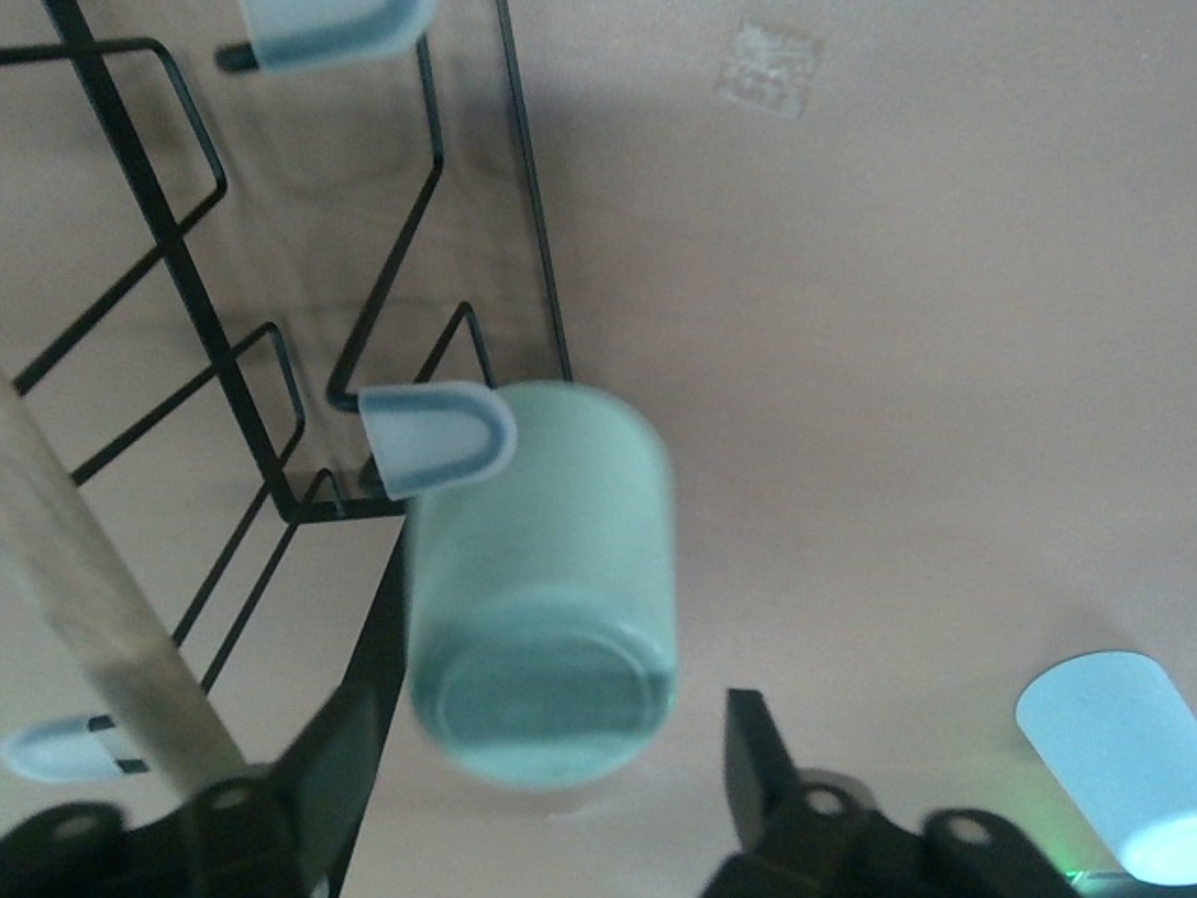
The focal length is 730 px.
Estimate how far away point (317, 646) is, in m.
0.36
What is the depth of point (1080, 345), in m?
0.28
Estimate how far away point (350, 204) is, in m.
0.25
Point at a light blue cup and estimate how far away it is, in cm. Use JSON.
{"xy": [543, 644], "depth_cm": 15.6}
